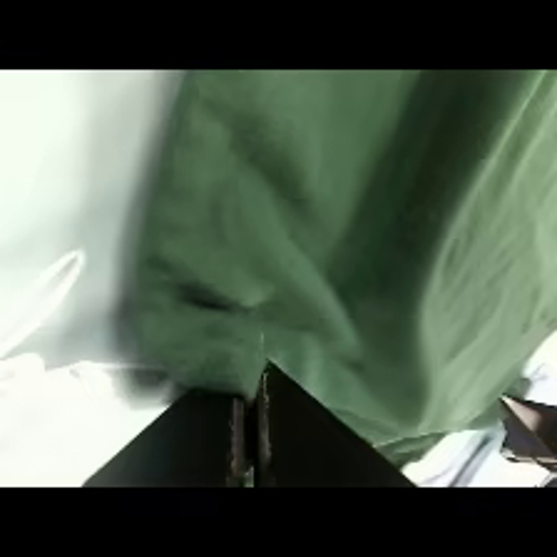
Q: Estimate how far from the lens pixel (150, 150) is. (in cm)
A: 12.6 cm.
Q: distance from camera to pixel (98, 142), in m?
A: 0.116 m.
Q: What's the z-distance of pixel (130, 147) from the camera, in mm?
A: 122 mm.
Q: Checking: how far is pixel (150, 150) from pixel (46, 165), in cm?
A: 2.3 cm.
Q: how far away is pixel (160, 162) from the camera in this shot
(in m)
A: 0.129 m.
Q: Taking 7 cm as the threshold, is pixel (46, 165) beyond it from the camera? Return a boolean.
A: True
